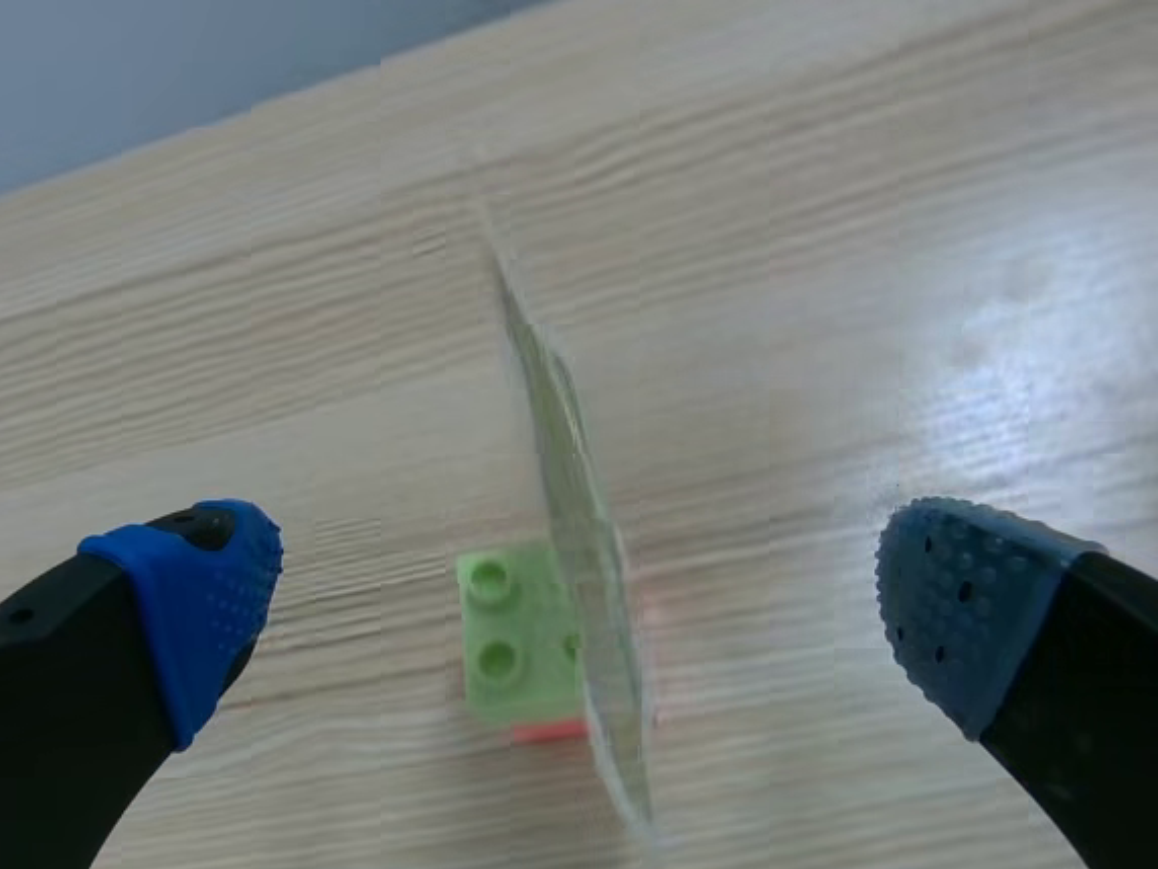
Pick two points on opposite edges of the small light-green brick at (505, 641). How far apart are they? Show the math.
Actual size ≈ 2.3 cm
Edge pixels: (463, 644), (580, 636)
Apparent size = sqrt((580 - 463)^2 + (644 - 636)^2) = 117 px
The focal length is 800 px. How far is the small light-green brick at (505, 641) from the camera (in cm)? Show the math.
Depth = focal length * actual size / apparent size = 800 * 2.3 / 117 = 15.7 cm
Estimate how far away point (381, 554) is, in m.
0.22
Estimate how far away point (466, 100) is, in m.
0.28
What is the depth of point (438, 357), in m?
0.24
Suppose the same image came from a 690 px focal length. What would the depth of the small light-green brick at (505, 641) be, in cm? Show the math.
Depth = focal length * actual size / apparent size = 690 * 2.3 / 117 = 13.6 cm
